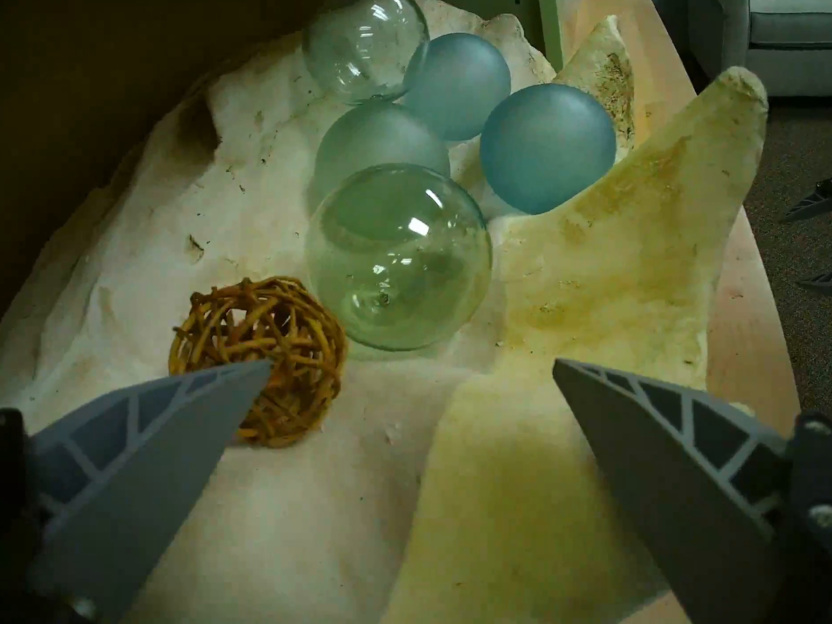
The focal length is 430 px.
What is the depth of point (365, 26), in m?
0.304
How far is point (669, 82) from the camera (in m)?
0.547
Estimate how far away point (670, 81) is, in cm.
54.9
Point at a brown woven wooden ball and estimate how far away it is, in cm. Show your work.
Position in the image: (272, 319)
Endpoints: (197, 292), (326, 411)
Apparent size = sqrt((326 - 197)^2 + (411 - 292)^2) = 176 px
True size ≈ 8.1 cm
Distance from the camera = focal length * true size / apparent size = 430 * 8.1 / 176 = 19.8 cm
